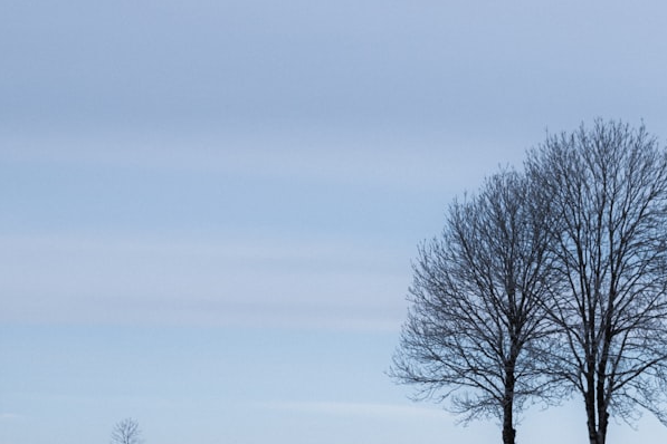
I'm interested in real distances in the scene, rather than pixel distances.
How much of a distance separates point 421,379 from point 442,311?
3.14m

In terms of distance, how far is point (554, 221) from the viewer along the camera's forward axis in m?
49.2

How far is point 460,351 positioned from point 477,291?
2791 millimetres

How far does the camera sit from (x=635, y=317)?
47.1 m

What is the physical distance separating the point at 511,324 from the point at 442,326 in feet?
9.75

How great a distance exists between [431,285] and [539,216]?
5658mm

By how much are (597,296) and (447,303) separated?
6.47 metres

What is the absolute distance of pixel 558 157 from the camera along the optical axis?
50629 mm

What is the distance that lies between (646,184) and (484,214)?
7288 mm

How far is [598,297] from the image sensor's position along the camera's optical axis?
157ft

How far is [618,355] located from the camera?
4759cm

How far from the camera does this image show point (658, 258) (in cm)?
4806

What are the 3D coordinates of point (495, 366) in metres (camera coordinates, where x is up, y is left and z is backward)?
(-6.31, -7.07, -47.82)

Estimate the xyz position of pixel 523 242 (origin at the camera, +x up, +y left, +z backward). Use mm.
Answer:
(-926, -8469, -49035)

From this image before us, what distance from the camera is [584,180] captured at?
49623 mm

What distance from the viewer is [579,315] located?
4819 centimetres

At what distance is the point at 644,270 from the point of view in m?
48.1

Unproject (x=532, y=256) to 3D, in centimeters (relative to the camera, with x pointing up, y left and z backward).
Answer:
(-151, -877, -4850)
